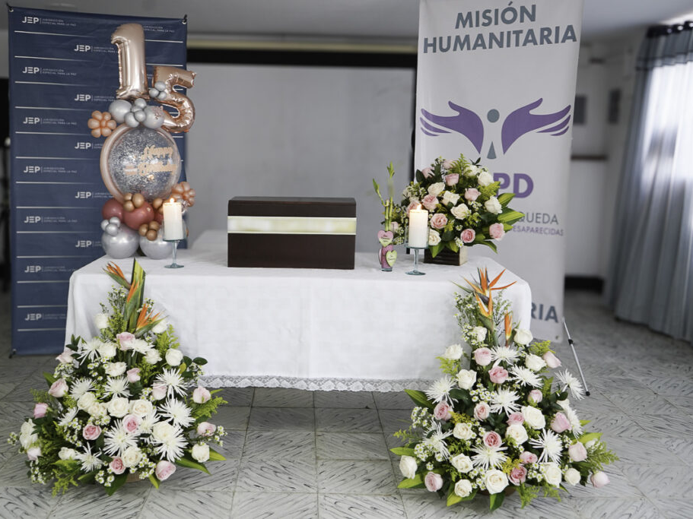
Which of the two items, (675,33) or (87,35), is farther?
(675,33)

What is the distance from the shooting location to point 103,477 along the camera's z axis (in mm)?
2355

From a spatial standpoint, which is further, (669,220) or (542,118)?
(669,220)

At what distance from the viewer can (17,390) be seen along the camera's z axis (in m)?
3.48

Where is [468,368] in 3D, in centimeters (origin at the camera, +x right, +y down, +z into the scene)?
(49, 43, 262)

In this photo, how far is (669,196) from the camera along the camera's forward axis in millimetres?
5056

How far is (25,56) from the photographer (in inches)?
151

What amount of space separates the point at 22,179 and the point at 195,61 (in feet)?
8.58

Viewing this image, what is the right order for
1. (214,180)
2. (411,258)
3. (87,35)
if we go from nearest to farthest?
(411,258), (87,35), (214,180)

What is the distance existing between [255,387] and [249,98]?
3.37 metres

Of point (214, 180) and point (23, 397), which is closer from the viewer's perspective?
point (23, 397)

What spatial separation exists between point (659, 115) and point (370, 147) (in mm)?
2475

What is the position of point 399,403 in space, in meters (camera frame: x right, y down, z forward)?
(0.28, 0.76, 3.44)

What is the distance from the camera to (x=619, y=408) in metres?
3.48

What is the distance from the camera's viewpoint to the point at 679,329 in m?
4.85

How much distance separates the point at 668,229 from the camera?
198 inches

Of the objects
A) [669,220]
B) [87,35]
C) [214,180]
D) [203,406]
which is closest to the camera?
[203,406]

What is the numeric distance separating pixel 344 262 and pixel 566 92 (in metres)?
1.72

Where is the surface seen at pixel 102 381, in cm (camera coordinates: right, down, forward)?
(-91, 45, 240)

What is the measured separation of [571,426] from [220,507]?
1313 millimetres

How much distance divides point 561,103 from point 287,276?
76.7 inches

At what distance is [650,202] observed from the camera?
5270 mm

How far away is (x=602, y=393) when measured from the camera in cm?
371
